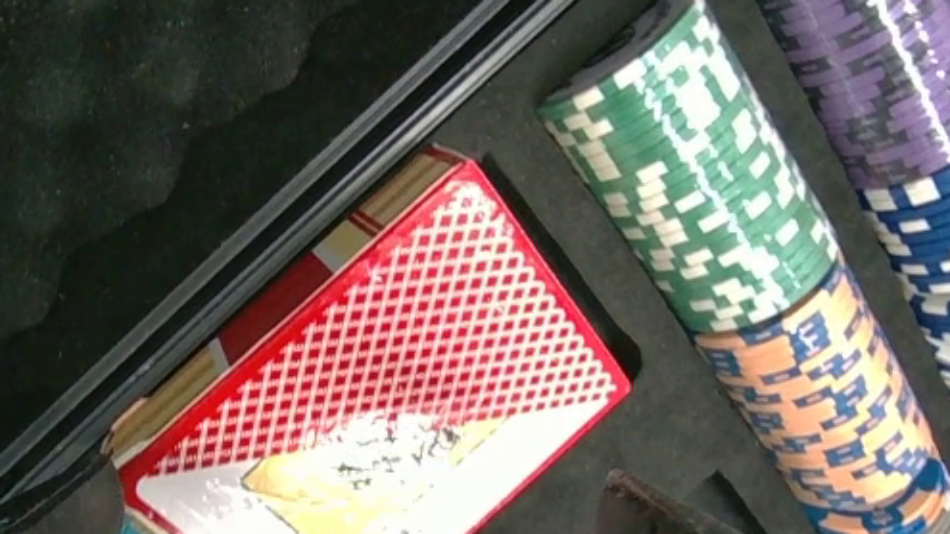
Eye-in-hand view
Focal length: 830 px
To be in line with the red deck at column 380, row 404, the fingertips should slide 0.2 inches right.
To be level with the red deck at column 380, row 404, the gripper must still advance 0.7 inches.
